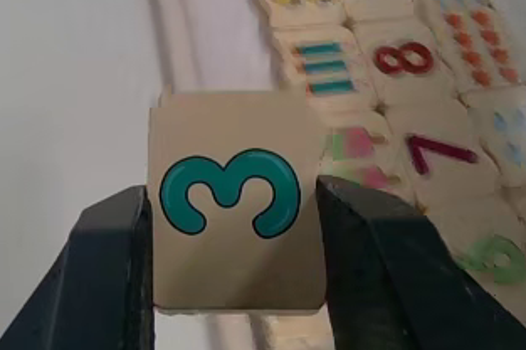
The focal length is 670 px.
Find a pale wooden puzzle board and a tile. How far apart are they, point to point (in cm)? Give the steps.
Pale wooden puzzle board: pixel (217, 37), depth ≈ 23.1 cm
Tile: pixel (434, 133), depth ≈ 21.2 cm
Difference in the image plane ≈ 7.6 cm
Depth difference = 23.1 - 21.2 = 1.9 cm
Distance = sqrt(difference in the image plane^2 + depth difference^2) = sqrt(7.6^2 + 1.9^2) = 7.8 cm
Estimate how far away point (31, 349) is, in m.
0.07
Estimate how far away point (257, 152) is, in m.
0.10
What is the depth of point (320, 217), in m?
0.10
